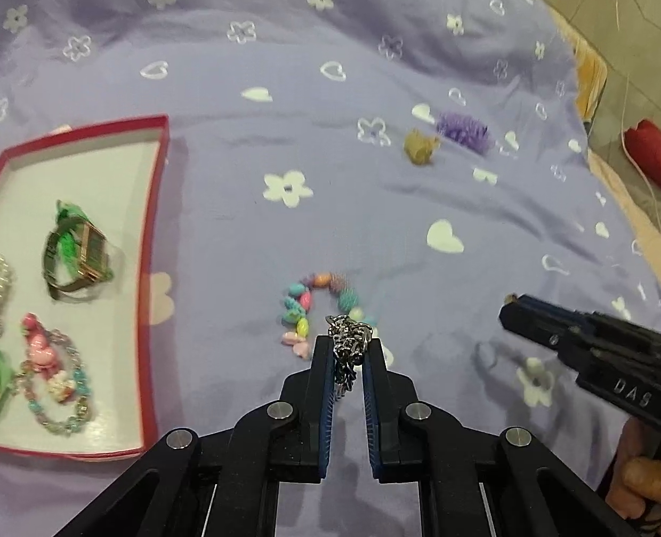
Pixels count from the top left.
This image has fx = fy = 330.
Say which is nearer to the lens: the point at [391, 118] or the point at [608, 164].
the point at [391, 118]
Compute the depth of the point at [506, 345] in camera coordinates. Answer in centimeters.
approx. 22.3 centimetres
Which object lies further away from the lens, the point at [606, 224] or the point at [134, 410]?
the point at [606, 224]
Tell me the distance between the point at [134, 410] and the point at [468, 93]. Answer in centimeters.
approx. 66.2 centimetres
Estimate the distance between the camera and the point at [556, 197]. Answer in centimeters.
approx. 47.8 centimetres
